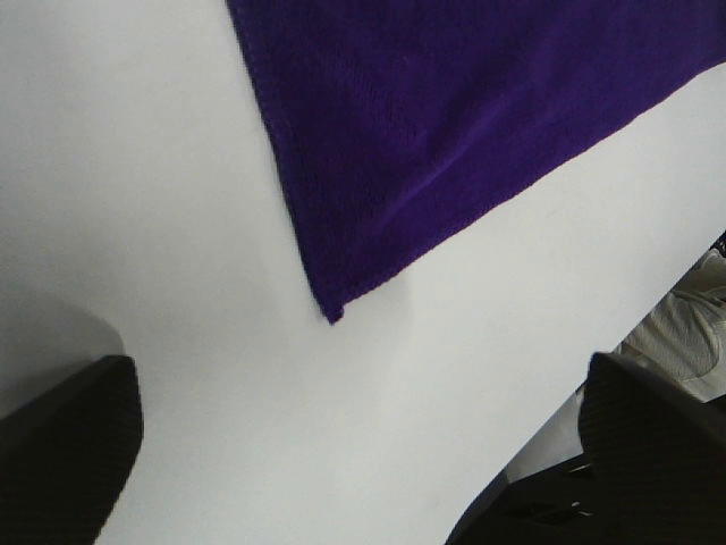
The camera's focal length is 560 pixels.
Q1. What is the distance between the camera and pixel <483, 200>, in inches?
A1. 7.9 in from the camera.

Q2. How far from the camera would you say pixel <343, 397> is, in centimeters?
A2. I'd say 17.1 cm.

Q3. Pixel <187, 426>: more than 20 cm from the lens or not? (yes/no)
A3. no

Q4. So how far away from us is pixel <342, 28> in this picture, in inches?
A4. I'd say 6.0 in.

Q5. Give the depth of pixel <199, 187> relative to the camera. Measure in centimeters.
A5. Roughly 13.3 cm.

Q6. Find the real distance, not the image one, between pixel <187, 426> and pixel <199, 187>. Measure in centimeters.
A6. Somewhere around 5.9 cm.

